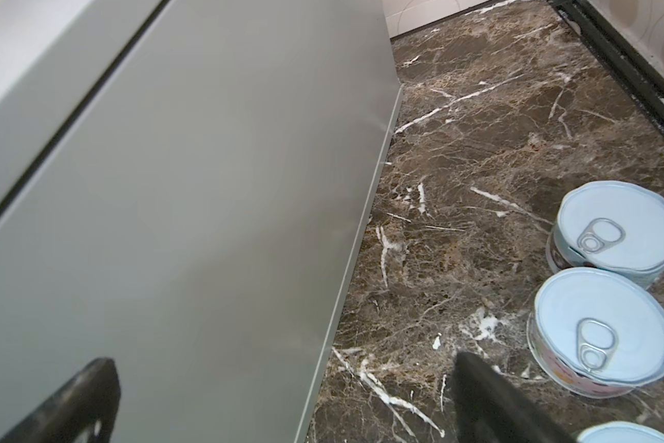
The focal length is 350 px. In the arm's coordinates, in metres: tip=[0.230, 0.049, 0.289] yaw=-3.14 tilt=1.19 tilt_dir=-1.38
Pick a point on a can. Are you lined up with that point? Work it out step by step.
Can: at (601, 334)
Going straight down, the gripper lands at: (419, 441)
Gap right in the image ≈ 0.143 m
Gap up in the image ≈ 0.050 m
Image right, in the arm's axes = (cos(yaw), sin(yaw)) = (cos(-3.14), sin(-3.14)) = (-1.000, -0.002)
Image up, in the arm's axes = (-sin(yaw), cos(yaw)) = (0.002, -1.000)
Move = gap right × image right + gap up × image up = 0.143 × (-1.000, -0.002) + 0.050 × (0.002, -1.000) = (-0.143, -0.050) m
New position = tip + move = (0.230, 0.049) + (-0.143, -0.050) = (0.087, -0.001) m
Distance to move = √((-0.143)² + (-0.050)²) = 0.151 m
Lined up (within 0.02 m)? 0.151 ≥ 0.02, so no
